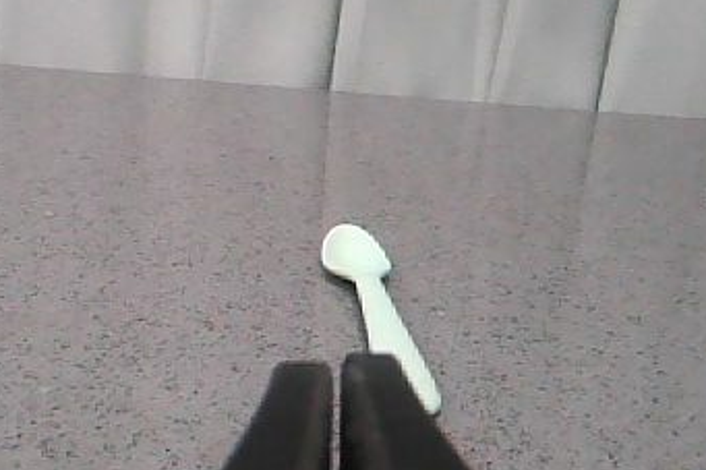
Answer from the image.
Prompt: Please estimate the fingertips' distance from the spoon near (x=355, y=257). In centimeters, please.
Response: That's about 36.1 cm.

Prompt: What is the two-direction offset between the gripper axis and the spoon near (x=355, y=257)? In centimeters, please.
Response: Move 1.8 cm right and 14.5 cm down.

